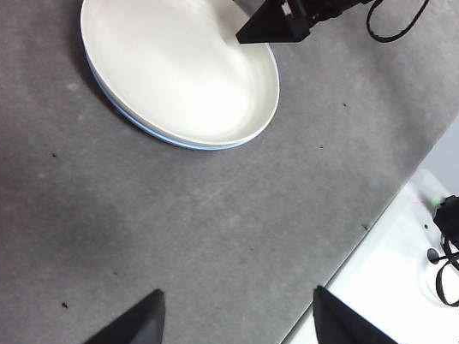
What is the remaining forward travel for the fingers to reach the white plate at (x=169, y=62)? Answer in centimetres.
~32.0 cm

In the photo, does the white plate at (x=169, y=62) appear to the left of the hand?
Yes

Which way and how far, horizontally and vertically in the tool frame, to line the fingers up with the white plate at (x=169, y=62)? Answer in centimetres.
Left 7.3 cm, up 6.9 cm

